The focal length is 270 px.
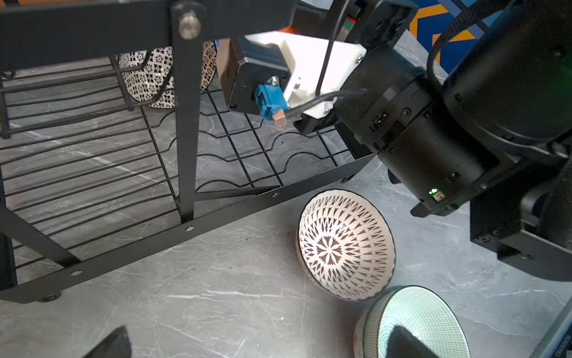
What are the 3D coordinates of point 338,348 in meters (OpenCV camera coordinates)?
(0.056, 0.177, 0.295)

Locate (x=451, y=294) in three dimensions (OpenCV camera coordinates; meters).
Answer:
(0.220, 0.146, 0.374)

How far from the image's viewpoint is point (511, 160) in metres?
0.15

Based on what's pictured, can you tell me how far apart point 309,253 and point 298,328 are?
77mm

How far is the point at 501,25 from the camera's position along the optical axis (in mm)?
131

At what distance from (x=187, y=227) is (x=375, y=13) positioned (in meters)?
0.21

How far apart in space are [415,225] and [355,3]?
320 millimetres

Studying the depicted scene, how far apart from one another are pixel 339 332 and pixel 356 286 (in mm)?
55

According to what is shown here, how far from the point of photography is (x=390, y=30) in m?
0.20

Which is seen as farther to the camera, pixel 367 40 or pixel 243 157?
pixel 243 157

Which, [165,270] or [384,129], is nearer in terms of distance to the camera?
[384,129]

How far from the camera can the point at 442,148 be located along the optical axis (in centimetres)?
17.2

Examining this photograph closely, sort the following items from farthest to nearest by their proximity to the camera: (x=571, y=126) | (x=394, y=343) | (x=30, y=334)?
1. (x=30, y=334)
2. (x=571, y=126)
3. (x=394, y=343)

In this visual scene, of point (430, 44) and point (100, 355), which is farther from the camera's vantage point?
point (430, 44)

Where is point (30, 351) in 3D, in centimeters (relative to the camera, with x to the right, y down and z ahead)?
(-22.6, 14.3, 20.6)

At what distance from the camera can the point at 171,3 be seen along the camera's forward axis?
0.09 meters

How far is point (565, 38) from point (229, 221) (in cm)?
26.2

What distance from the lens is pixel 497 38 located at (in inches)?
5.15

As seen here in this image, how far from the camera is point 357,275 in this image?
315 millimetres

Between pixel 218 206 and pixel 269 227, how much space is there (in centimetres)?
6.8

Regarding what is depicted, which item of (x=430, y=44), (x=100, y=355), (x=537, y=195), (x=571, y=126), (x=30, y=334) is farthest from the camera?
(x=430, y=44)

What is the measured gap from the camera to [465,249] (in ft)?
1.37

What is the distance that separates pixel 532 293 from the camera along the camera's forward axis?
0.42m
